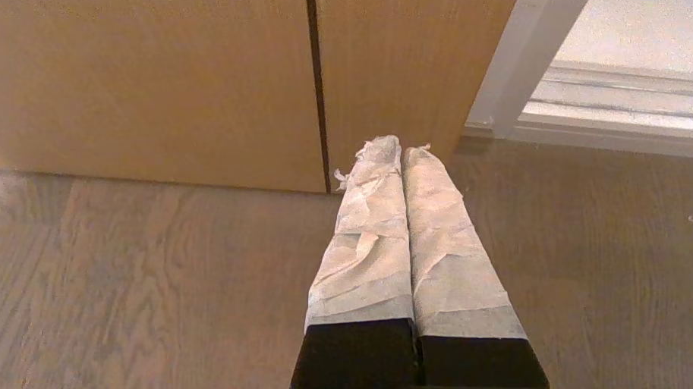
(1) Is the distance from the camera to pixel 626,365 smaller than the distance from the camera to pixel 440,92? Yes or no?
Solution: no
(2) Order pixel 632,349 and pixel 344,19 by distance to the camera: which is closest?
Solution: pixel 344,19
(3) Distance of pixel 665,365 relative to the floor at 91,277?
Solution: approximately 814 millimetres
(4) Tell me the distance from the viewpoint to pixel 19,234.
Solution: approximately 741 millimetres
